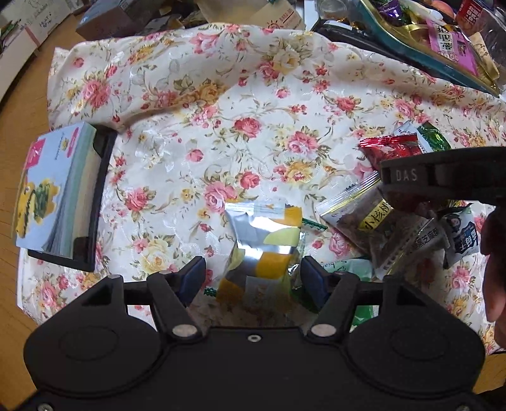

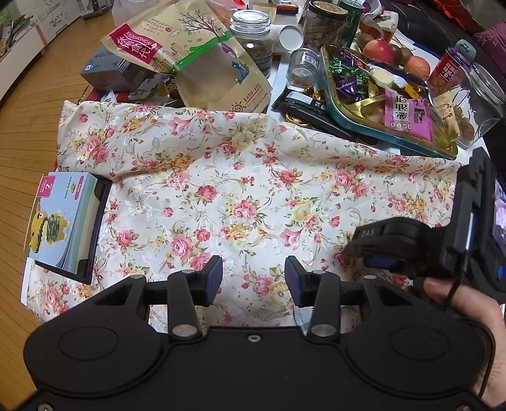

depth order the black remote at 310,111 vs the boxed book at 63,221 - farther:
black remote
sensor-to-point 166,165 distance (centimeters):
29.0
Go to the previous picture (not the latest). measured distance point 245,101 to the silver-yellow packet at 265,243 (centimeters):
15.4
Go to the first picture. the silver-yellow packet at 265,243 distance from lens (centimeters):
14.4
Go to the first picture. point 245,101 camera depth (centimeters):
22.5
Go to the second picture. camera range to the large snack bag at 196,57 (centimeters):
25.1
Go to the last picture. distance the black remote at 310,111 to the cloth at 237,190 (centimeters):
16.0
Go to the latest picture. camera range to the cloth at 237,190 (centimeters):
30.4
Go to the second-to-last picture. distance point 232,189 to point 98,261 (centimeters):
14.5
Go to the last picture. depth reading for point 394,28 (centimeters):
42.4
